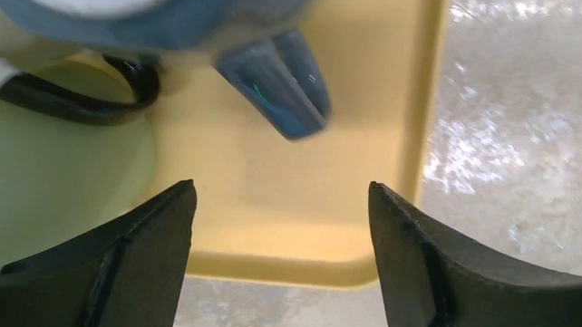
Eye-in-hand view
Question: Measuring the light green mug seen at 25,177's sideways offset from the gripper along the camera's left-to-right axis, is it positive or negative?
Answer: negative

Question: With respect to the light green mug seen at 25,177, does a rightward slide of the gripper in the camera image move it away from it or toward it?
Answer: away from it

